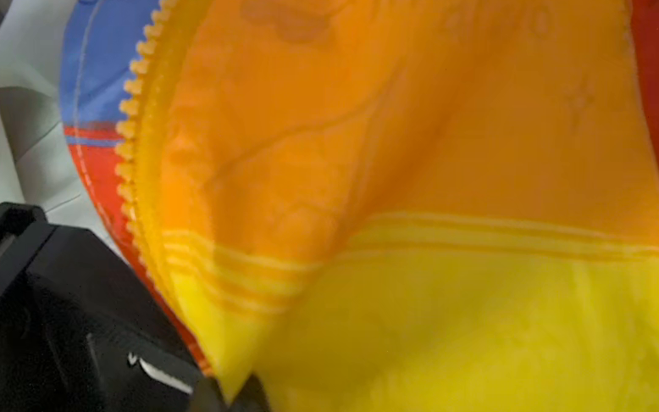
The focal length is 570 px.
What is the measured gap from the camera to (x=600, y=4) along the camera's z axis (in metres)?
0.13

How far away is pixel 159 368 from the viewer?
0.14 metres

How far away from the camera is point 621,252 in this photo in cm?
13.5

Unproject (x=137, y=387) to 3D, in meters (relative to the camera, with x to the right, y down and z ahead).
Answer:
(-0.049, 0.042, 0.148)

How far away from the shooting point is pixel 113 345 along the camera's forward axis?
0.456 feet

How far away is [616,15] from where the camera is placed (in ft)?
0.42

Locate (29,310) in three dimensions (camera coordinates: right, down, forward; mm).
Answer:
(-74, 24, 137)

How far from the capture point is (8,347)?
0.13 metres

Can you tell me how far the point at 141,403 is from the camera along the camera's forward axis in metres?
0.15

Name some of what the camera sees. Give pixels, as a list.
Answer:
- orange-yellow zipper strip [176, 34]

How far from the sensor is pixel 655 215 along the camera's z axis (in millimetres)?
136
